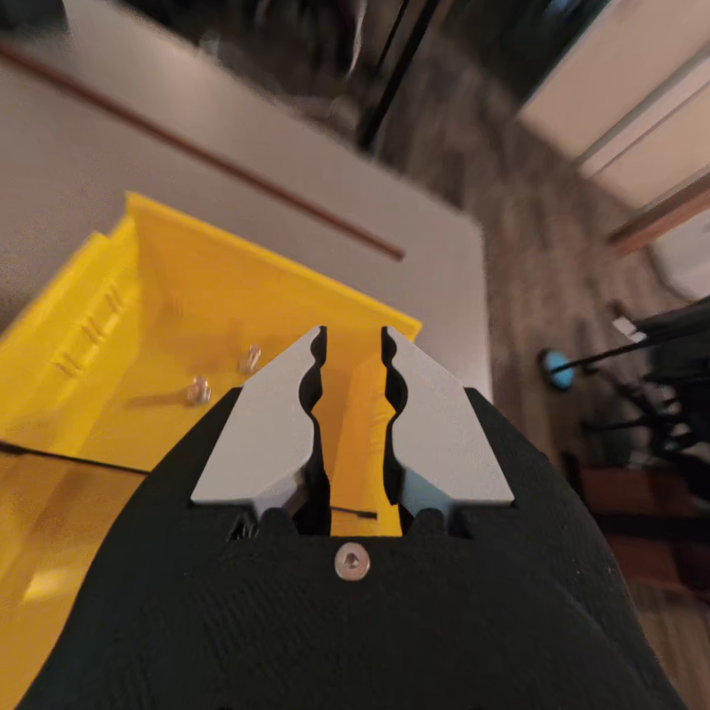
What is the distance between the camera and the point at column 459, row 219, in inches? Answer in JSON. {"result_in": 21.0}
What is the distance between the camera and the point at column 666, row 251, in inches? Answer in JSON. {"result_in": 124.0}
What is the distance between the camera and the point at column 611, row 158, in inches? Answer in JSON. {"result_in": 126.6}
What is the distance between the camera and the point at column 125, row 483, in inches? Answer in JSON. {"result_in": 8.0}
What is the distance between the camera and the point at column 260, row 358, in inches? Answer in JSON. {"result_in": 11.1}
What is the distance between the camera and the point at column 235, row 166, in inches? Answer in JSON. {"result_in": 14.0}
